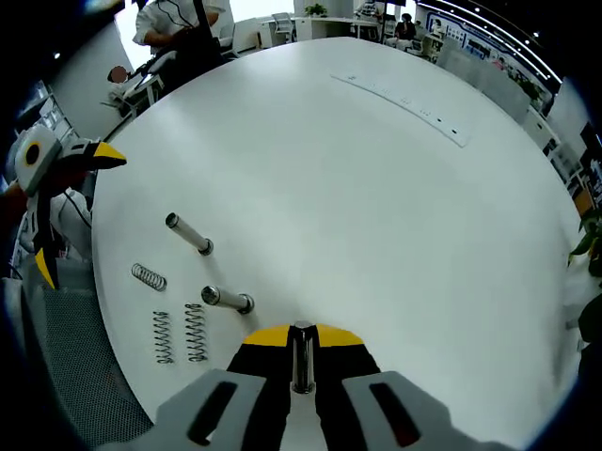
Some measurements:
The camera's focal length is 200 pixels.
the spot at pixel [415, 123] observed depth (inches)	9.6
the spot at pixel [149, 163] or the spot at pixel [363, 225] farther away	spot at pixel [149, 163]
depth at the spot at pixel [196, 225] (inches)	7.4
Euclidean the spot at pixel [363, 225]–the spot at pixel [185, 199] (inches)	7.9
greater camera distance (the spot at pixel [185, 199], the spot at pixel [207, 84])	spot at pixel [207, 84]
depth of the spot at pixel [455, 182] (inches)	7.6
